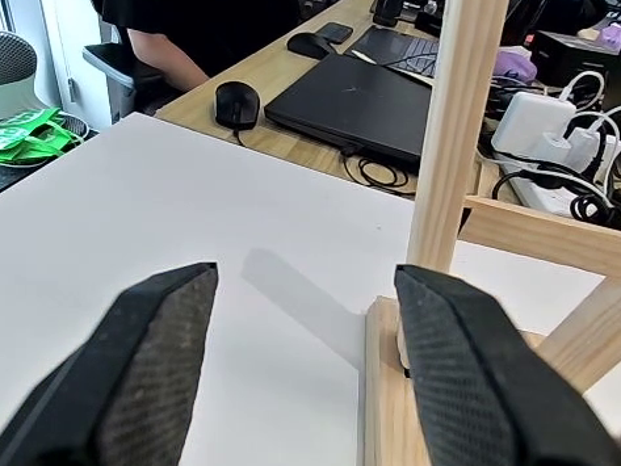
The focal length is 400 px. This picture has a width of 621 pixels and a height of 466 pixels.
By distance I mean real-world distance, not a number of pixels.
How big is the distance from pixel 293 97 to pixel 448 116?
482mm

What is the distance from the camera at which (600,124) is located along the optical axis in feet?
1.690

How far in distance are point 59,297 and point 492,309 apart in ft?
0.983

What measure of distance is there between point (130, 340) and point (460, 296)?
0.193ft

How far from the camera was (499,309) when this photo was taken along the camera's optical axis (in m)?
0.071

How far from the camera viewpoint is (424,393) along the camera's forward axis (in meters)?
0.081

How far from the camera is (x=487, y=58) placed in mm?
147

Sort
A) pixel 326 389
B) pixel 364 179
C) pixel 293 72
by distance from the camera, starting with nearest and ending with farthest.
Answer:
pixel 326 389, pixel 364 179, pixel 293 72

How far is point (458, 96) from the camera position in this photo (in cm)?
15.3

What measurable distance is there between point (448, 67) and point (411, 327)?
10.3 centimetres

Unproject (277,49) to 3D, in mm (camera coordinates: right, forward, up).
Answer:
(-67, 847, 373)

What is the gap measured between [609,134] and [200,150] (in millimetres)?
518

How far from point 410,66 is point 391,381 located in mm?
801

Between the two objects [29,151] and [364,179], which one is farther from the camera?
[29,151]

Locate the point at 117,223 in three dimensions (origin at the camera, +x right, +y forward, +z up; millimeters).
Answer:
(-168, 348, 7)

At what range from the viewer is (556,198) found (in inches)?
19.49

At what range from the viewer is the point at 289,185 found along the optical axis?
44.6cm

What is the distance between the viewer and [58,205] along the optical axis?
353mm

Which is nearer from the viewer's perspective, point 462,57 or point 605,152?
point 462,57

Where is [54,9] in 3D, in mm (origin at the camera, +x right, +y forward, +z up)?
(-843, 1361, 731)

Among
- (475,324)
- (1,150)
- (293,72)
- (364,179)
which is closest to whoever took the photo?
(475,324)

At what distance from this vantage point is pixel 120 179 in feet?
1.304

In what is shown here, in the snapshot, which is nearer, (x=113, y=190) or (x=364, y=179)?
(x=113, y=190)
